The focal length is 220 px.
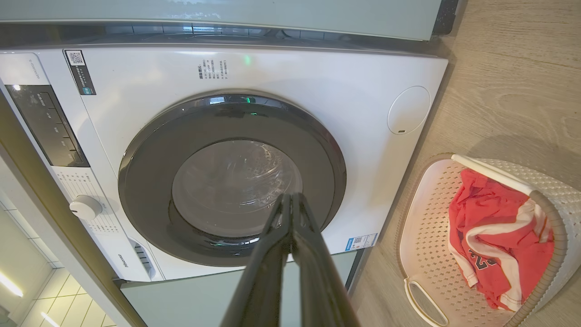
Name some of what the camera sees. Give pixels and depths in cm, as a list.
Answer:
- basket (426, 240): 48.0 cm

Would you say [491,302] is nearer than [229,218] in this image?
Yes

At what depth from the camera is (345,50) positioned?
422 millimetres

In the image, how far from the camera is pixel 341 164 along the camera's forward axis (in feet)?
1.621

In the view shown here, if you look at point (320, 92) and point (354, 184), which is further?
point (354, 184)

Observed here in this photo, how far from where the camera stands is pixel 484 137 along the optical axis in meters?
0.433

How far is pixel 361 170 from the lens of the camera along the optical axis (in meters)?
0.569

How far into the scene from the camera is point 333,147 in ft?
1.531

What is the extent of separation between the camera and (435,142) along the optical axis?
0.545 m

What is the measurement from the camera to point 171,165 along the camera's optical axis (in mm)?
446

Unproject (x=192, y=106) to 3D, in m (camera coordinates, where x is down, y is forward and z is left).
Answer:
(-0.093, 0.370, 0.160)

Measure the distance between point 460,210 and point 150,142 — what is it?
1.938 feet

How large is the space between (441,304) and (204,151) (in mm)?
550

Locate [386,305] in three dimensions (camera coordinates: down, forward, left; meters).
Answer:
(0.520, 0.793, -0.353)

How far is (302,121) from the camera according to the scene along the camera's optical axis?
0.418 m

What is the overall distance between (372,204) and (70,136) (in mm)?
714

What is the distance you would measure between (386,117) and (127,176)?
553 mm

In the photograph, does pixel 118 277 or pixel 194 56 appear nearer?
pixel 194 56
